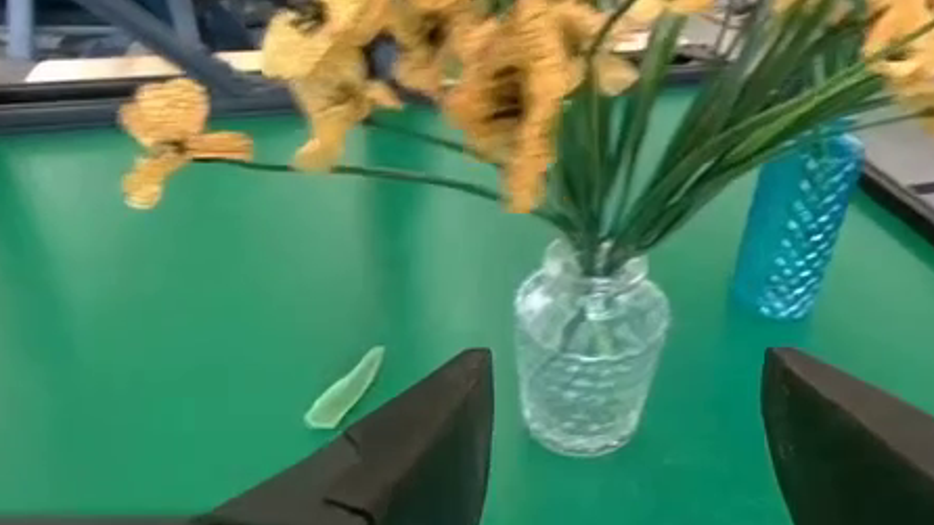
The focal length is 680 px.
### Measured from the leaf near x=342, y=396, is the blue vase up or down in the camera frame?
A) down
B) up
B

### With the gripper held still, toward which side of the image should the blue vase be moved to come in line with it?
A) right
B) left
B

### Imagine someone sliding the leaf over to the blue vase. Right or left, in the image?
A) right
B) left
A

